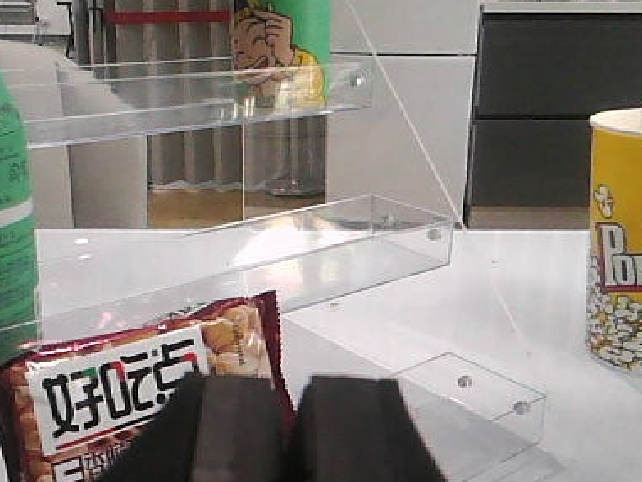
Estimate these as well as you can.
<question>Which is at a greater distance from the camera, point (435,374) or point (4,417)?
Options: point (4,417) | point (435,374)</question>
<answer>point (435,374)</answer>
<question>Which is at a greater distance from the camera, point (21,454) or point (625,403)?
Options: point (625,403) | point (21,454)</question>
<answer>point (625,403)</answer>
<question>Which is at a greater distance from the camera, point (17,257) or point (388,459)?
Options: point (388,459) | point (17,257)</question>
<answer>point (17,257)</answer>
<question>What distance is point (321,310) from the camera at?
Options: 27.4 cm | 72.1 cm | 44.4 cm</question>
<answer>72.1 cm</answer>
